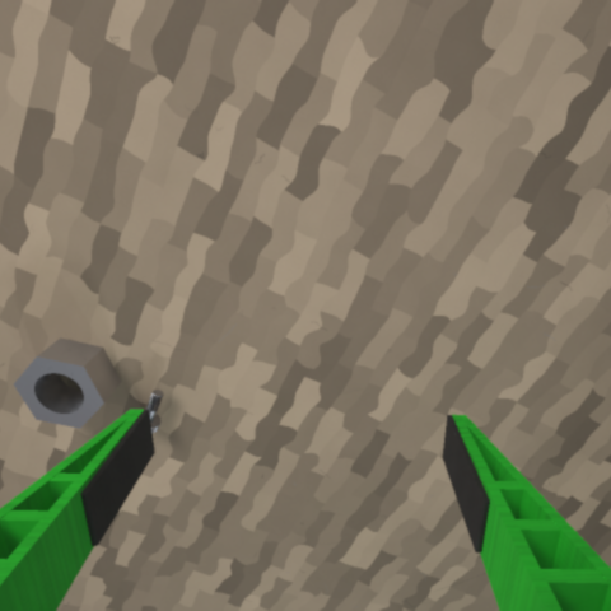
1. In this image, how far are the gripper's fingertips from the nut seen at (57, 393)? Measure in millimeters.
Roughly 172 mm.
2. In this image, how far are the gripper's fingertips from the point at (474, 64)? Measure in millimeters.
Roughly 164 mm.
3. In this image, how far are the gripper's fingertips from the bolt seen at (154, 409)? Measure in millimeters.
Roughly 140 mm.
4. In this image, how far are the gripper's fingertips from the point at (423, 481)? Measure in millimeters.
Roughly 171 mm.
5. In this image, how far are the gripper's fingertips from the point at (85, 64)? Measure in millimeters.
Roughly 175 mm.
